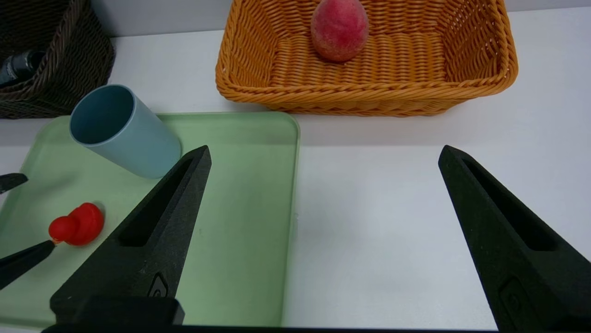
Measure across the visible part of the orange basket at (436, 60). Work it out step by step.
Actual span ≈ 29.3 cm
Opposite edges: (219, 58), (516, 58)
Apparent span = 516 - 219 = 297 px
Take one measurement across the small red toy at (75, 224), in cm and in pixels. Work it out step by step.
Actual span ≈ 4.0 cm
Opposite edges: (69, 213), (86, 243)
Apparent span = √((86 - 69)² + (243 - 213)²) = 34 px
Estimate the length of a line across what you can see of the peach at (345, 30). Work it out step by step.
Actual span ≈ 6.7 cm
Opposite edges: (311, 30), (368, 30)
Apparent span = 368 - 311 = 57 px
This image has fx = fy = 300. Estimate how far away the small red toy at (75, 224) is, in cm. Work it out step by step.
Distance from the camera = focal length × actual span / apparent span = 300 × 4.0 / 34 = 35.3 cm
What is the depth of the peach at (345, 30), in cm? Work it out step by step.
Distance from the camera = focal length × actual span / apparent span = 300 × 6.7 / 57 = 35.3 cm
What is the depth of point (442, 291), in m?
0.28
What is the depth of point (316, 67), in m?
0.40
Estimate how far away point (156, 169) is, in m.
0.36
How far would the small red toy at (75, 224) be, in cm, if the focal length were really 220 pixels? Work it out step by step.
Distance from the camera = focal length × actual span / apparent span = 220 × 4.0 / 34 = 25.9 cm
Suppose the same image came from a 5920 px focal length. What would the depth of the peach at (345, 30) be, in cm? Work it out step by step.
Distance from the camera = focal length × actual span / apparent span = 5920 × 6.7 / 57 = 695.9 cm
